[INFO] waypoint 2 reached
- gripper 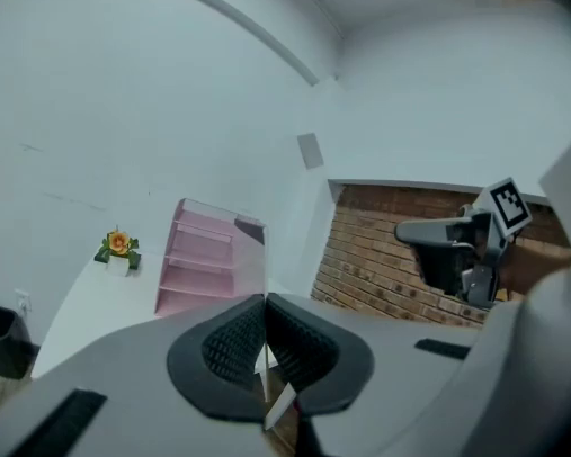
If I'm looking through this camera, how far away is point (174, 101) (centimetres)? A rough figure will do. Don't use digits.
Fifty-one centimetres
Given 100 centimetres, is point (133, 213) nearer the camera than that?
Yep
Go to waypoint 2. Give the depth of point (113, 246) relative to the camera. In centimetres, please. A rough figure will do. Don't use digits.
Thirty-two centimetres
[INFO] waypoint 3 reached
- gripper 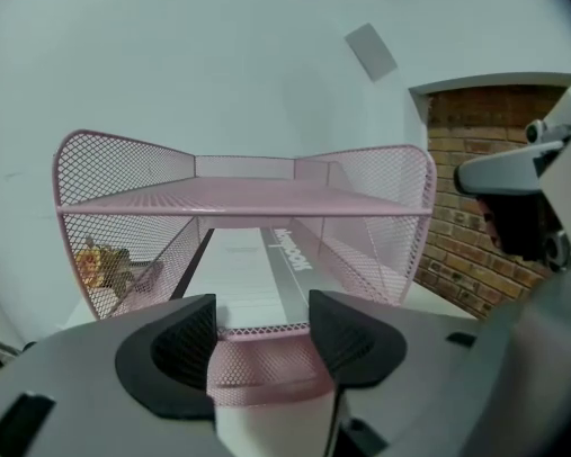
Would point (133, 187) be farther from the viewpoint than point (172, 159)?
Nope
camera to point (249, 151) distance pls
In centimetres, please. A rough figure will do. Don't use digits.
Forty-six centimetres
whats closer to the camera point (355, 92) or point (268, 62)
Point (268, 62)
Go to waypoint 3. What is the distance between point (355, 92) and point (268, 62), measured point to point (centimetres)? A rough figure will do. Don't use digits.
Thirty-eight centimetres
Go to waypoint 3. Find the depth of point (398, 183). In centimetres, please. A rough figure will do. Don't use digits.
Twelve centimetres
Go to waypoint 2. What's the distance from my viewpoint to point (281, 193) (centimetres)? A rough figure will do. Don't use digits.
One hundred one centimetres
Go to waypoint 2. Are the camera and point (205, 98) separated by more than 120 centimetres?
Nope
